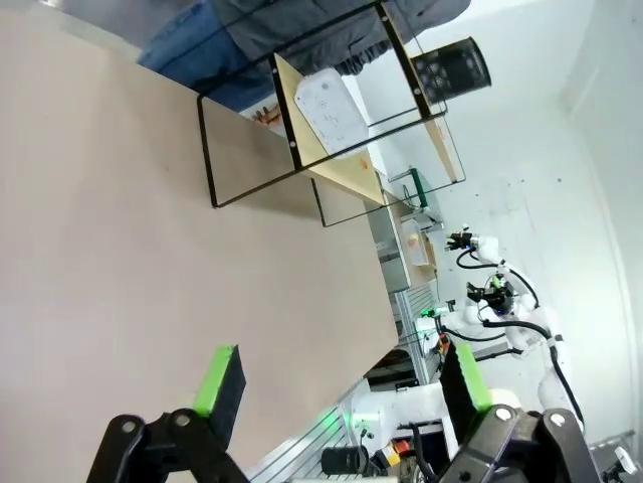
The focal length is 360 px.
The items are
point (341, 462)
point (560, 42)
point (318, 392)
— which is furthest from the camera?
point (560, 42)

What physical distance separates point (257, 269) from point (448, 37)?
2.488 meters

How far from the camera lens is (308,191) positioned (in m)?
0.886

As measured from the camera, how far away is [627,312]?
2862mm

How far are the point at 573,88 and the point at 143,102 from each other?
154.48 inches

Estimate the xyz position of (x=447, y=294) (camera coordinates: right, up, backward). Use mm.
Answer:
(1259, -364, -3687)

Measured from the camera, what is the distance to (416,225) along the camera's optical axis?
8.203ft

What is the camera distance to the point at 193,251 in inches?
19.17

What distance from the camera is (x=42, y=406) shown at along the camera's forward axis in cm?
23.3

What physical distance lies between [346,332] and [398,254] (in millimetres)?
1364

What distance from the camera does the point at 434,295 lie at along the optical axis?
3180 millimetres

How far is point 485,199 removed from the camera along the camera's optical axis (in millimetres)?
3615

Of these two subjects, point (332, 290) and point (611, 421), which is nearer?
point (332, 290)

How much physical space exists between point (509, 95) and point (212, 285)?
3.724 m

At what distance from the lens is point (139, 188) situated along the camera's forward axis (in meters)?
0.419

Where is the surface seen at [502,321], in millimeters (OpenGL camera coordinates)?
(584, -206, -1111)

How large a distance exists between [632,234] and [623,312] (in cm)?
90.1

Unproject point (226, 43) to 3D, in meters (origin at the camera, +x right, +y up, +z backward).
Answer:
(-0.241, 0.511, -0.733)

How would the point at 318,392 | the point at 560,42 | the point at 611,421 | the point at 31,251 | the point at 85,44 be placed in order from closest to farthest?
the point at 31,251 → the point at 85,44 → the point at 318,392 → the point at 560,42 → the point at 611,421

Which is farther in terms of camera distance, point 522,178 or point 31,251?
point 522,178

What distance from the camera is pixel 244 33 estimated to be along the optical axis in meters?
0.721

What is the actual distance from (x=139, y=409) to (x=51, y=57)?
0.433 meters
